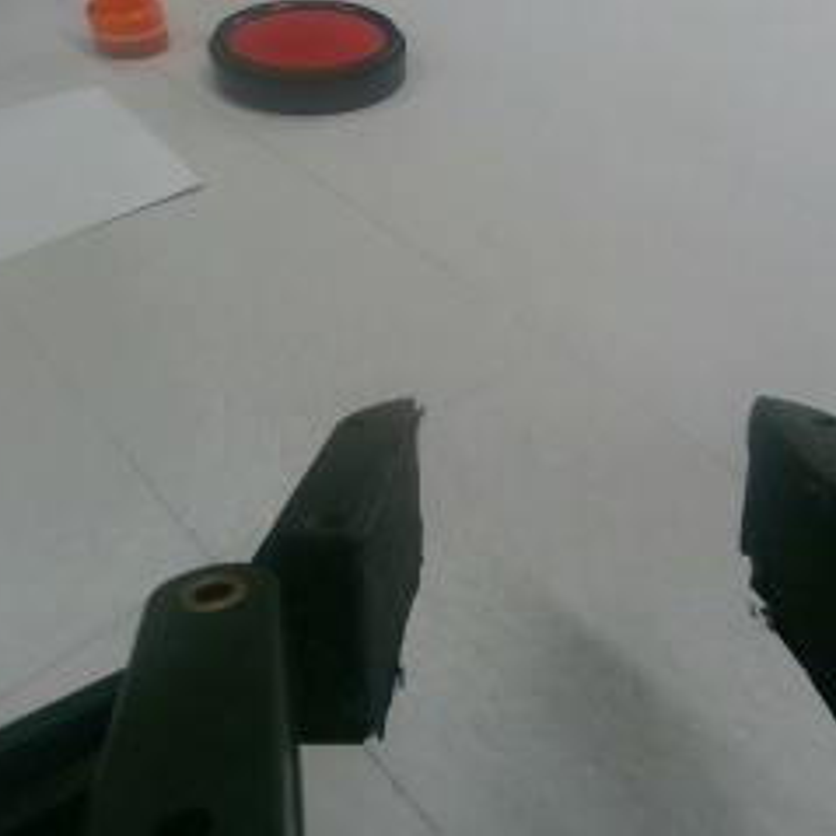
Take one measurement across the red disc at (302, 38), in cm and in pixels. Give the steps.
Physical span ≈ 5.5 cm
Edge pixels: (229, 38), (386, 38)
Span in the image = 386 - 229 = 157 px
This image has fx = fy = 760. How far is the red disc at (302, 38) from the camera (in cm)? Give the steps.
Depth = focal length × physical span / span in the image = 760 × 5.5 / 157 = 26.6 cm
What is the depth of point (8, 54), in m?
0.273
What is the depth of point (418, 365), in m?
0.180
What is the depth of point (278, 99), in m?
0.253
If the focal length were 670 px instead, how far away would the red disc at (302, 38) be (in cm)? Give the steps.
Depth = focal length × physical span / span in the image = 670 × 5.5 / 157 = 23.5 cm
